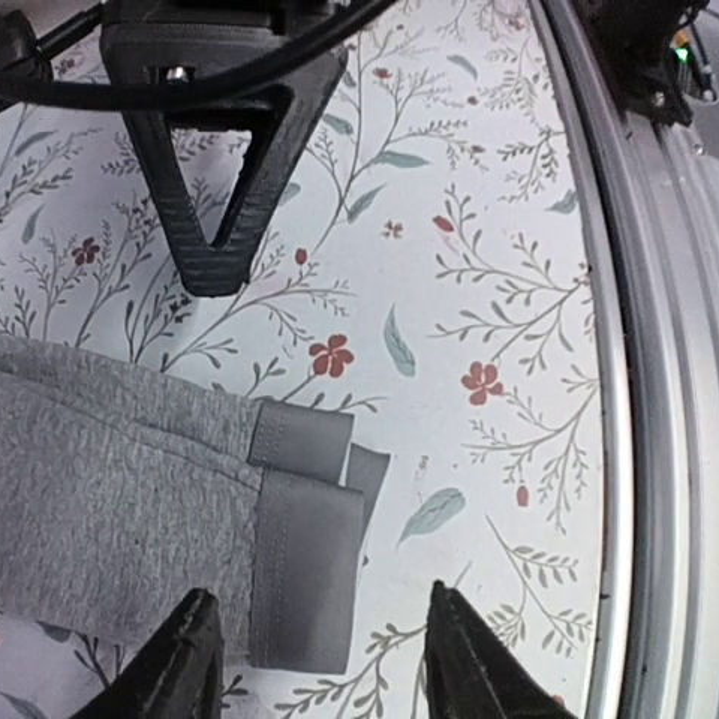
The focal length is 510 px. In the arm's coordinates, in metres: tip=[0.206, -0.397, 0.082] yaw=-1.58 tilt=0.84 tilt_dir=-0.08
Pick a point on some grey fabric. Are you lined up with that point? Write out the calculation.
Grey fabric: pixel (312, 520)
Spot straight below the gripper: (310, 592)
Error right in the image ≈ 0.000 m
Error up in the image ≈ 0.022 m
Image right, in the arm's axes = (cos(yaw), sin(yaw)) = (cos(-1.58), sin(-1.58)) = (-0.009, -1.000)
Image up, in the arm's axes = (-sin(yaw), cos(yaw)) = (1.000, -0.009)
Move = error right · image right + error up · image up = 0.000 · (-0.009, -1.000) + 0.022 · (1.000, -0.009) = (0.022, 0.000) m
New position = tip + move = (0.206, -0.397) + (0.022, 0.000) = (0.228, -0.397) m
Length of the move = √(0.022² + 0.000²) = 0.022 m
Lined up (within 0.02 m)? 0.022 ≥ 0.02, so no
